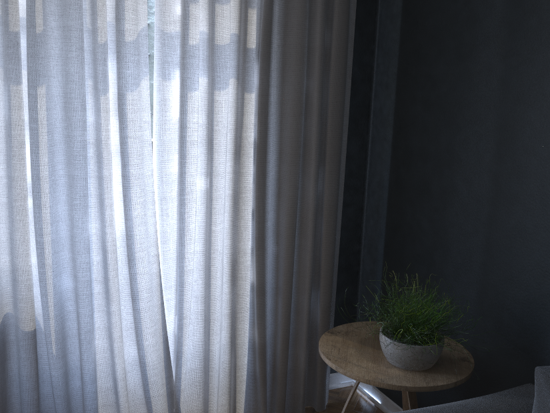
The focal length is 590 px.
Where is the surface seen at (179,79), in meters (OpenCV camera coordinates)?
(-0.40, -0.53, 2.43)

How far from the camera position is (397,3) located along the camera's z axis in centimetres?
283

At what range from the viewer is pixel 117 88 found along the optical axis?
2.29 metres

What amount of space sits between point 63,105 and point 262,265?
1106mm

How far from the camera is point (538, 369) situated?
181 centimetres

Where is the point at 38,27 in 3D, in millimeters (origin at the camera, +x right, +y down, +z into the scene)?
(-867, -657, 2137)

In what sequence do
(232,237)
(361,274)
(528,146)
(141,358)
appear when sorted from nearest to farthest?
(528,146) < (141,358) < (232,237) < (361,274)

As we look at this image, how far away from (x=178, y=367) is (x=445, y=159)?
1.49 m

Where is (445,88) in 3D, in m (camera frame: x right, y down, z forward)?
(0.74, -0.51, 2.56)

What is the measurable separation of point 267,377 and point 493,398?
118 centimetres

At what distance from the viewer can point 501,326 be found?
92.0 inches

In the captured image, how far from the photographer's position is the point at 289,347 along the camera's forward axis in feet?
9.53

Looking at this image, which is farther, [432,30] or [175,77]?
[432,30]

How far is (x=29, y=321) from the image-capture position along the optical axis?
231 cm

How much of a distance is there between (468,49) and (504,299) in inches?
39.8

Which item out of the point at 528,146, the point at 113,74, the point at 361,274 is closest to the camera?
the point at 528,146

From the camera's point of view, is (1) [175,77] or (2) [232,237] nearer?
(1) [175,77]

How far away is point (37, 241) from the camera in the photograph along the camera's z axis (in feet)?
7.45

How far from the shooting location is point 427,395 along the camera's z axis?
2761 mm

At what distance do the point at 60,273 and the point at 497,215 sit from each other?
5.73 ft

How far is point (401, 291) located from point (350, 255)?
1.23 ft

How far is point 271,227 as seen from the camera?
9.02ft

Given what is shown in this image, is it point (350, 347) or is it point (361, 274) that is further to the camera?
point (361, 274)
